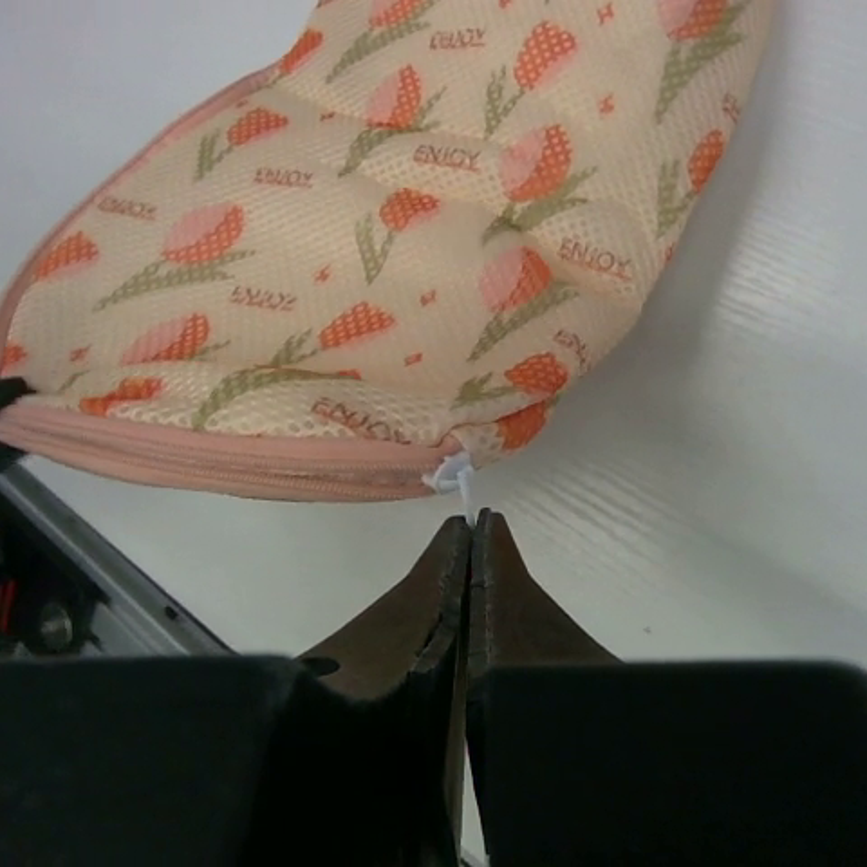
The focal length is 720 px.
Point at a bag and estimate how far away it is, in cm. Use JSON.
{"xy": [347, 284], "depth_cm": 21.2}
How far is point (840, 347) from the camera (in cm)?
24.2
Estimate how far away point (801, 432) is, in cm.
25.0
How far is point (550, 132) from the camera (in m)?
0.22
